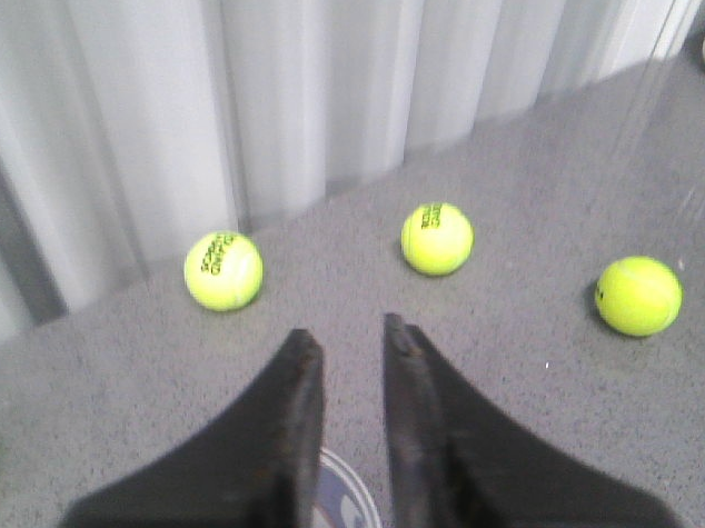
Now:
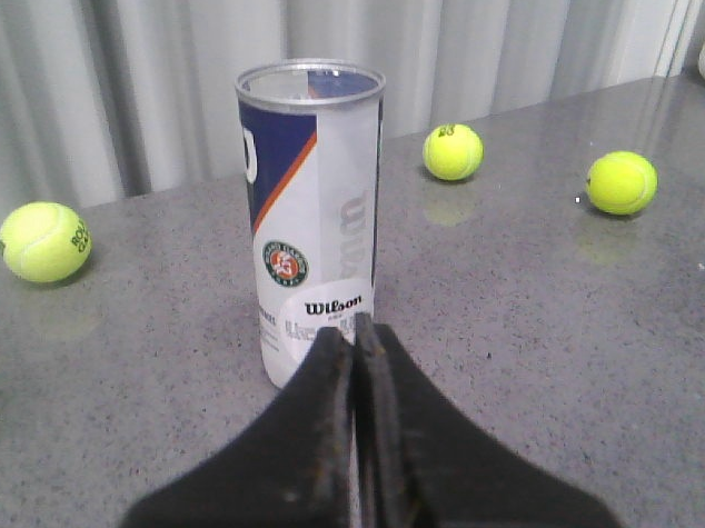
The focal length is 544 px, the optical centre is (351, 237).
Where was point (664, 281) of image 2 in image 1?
[694, 463]
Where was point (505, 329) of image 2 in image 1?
out of view
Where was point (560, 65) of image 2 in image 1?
[551, 60]
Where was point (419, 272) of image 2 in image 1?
hidden
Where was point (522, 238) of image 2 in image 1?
[526, 387]
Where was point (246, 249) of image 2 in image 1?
hidden
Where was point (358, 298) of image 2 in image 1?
out of view
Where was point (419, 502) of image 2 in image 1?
on the gripper
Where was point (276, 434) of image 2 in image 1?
on the gripper
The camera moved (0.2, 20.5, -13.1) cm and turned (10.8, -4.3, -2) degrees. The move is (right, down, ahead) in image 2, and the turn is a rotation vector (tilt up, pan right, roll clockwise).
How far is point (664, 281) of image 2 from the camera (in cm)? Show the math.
In image 1: (694, 463)
Lens distortion: small
Corrected for the turn = (694, 463) rotated by (-10.8, 4.3, 2) degrees = (786, 628)
Disparity in y = 628 − 281 = 347 px
Pixels from centre = 628 − 237 = 391 px
Depth = (focal length × move down − pixels from centre × move ahead) ÷ disparity = (544 × 20.5 − 391 × (-13.1)) ÷ 347 = (11152 − (-5122.1)) ÷ 347 = 16274.1 ÷ 347 = 46.9 cm
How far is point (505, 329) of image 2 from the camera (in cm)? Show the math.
In image 1: out of view, so can't triangulate
Depth by eye ≈ 41.7 cm
